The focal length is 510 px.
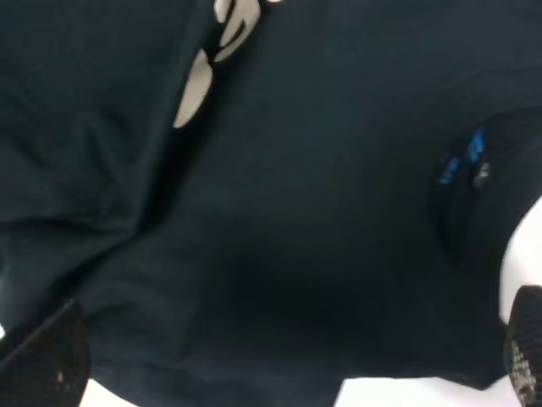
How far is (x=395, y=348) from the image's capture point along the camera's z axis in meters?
0.23

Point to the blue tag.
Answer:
(476, 147)

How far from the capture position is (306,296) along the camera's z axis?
22.6cm

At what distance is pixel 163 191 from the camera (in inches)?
8.86

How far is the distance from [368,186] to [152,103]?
105 mm

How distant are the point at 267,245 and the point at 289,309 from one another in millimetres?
29

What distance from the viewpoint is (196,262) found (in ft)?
0.73

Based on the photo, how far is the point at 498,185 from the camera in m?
0.25

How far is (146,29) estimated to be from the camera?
0.23 metres

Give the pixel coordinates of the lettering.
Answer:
(196, 90)

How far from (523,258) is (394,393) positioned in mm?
87

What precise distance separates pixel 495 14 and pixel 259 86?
0.12 metres

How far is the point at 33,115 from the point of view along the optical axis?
22.3 cm

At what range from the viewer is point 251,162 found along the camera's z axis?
0.761 feet

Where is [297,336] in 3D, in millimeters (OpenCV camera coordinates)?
(12, 58, 223)

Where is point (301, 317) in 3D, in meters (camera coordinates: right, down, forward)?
(0.013, 0.051, 0.224)
